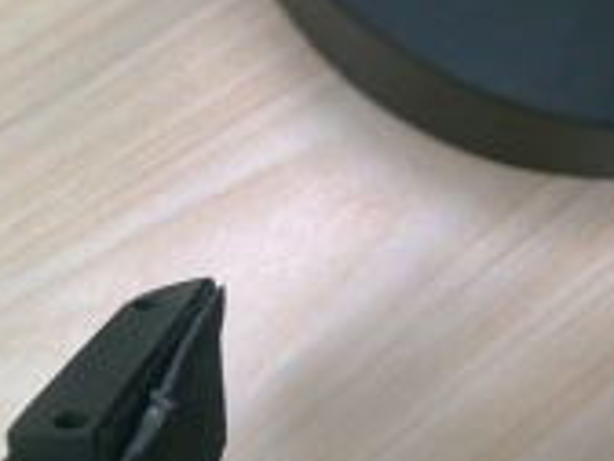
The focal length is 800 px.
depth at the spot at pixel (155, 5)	16.0 cm
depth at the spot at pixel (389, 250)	14.9 cm
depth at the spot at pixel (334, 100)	15.5 cm
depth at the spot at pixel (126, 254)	15.2 cm
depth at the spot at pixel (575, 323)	14.4 cm
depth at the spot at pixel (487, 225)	14.8 cm
